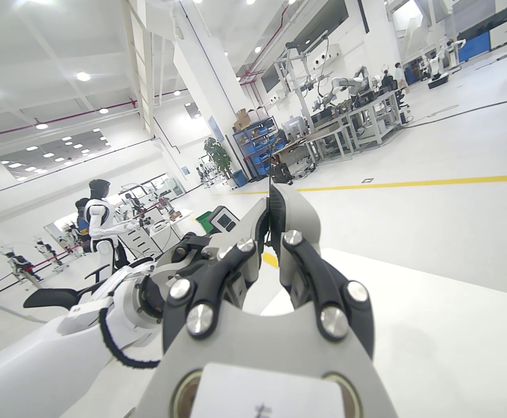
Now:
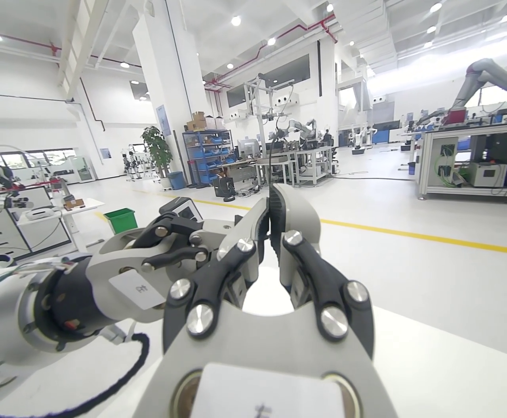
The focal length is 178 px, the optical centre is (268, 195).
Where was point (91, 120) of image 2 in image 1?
[169, 147]
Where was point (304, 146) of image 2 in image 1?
[357, 103]
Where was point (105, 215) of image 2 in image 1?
[196, 219]
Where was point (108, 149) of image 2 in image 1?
[186, 167]
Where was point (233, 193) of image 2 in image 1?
[289, 177]
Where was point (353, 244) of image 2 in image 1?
[446, 205]
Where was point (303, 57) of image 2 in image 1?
out of view
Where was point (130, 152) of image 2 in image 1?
[201, 165]
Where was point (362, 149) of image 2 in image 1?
[444, 76]
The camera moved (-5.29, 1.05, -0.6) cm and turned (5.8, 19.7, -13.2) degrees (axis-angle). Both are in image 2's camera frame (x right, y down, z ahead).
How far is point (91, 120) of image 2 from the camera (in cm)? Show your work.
Same point in image 1: (169, 147)
Lens distortion: small
Corrected for the turn = (169, 147) rotated by (-5.8, -19.7, 13.2) degrees = (89, 120)
Disparity in x = 89 - 91 = -2 px, too small to triangulate
Depth ≈ 624.6 cm
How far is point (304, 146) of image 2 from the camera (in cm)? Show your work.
Same point in image 1: (357, 103)
Lens distortion: small
Corrected for the turn = (357, 103) rotated by (-5.8, -19.7, 13.2) degrees = (301, 146)
Disparity in x = 301 - 304 = -3 px, too small to triangulate
Depth ≈ 398.5 cm
